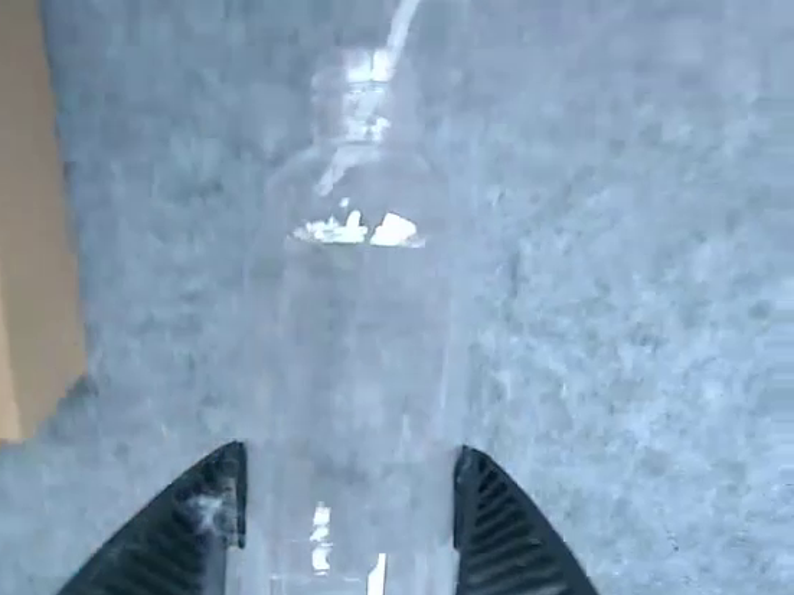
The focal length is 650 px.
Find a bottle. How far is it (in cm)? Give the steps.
Location: (356, 346)
Edge pixels: (253, 366), (457, 378)
Apparent span = sqrt((457 - 253)^2 + (378 - 366)^2) = 204 px
Actual span ≈ 5.2 cm
Depth = focal length * actual span / apparent span = 650 * 5.2 / 204 = 16.6 cm
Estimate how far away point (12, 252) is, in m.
0.121
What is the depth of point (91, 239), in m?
0.156
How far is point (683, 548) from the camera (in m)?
0.179
